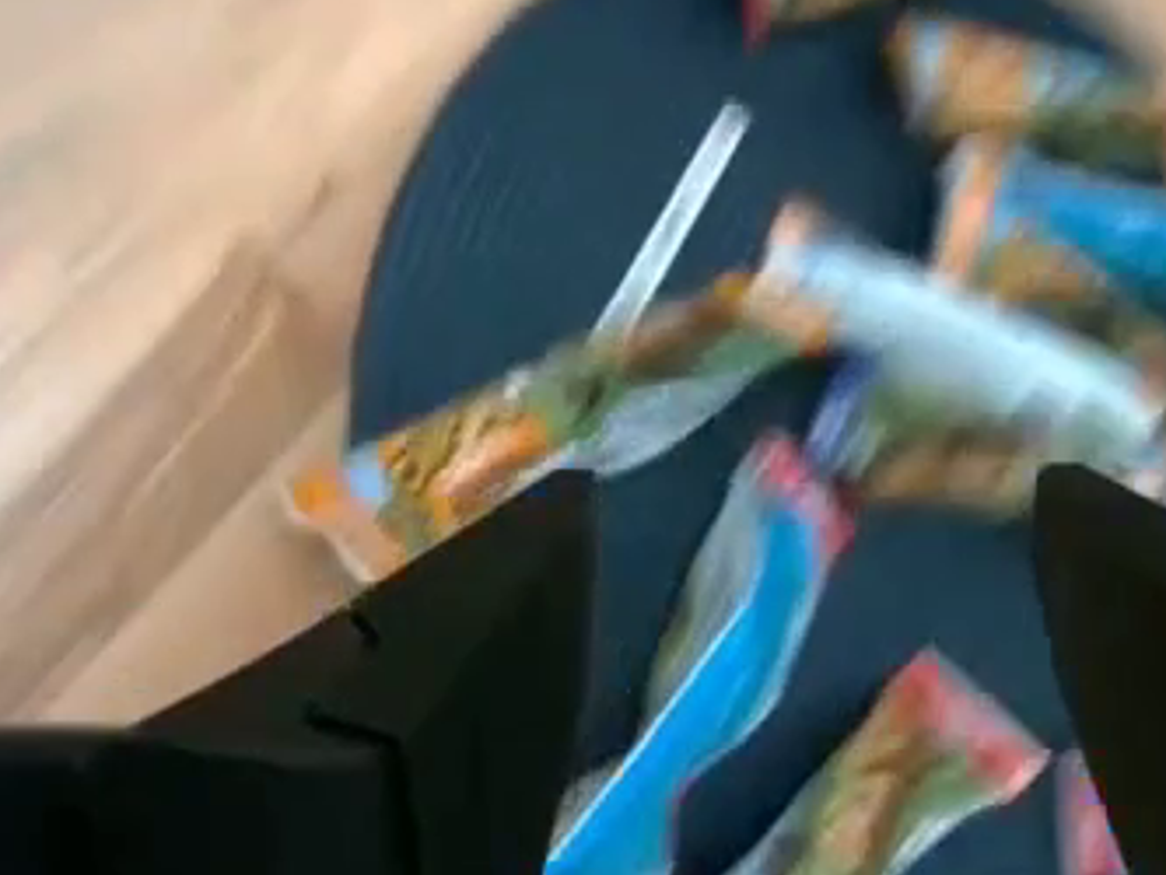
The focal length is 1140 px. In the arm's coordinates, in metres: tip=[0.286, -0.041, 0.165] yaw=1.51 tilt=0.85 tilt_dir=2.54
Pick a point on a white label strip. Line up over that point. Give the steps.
White label strip: pixel (695, 190)
Going straight down, the gripper lands at: (377, 646)
Error right in the picture ≈ 0.075 m
Error up in the picture ≈ 0.127 m
Picture right, in the arm's axes = (cos(yaw), sin(yaw)) = (cos(1.51), sin(1.51)) = (0.061, 0.998)
Picture up, in the arm's axes = (-sin(yaw), cos(yaw)) = (-0.998, 0.061)
Move = error right * picture right + error up * picture up = 0.075 * (0.061, 0.998) + 0.127 * (-0.998, 0.061) = (-0.122, 0.083) m
Target = tip + move = (0.286, -0.041) + (-0.122, 0.083) = (0.164, 0.042) m
Distance to move = sqrt((-0.122)^2 + 0.083^2) = 0.148 m
Lined up before the move (within 0.02 m)? 0.148 >= 0.02, so no
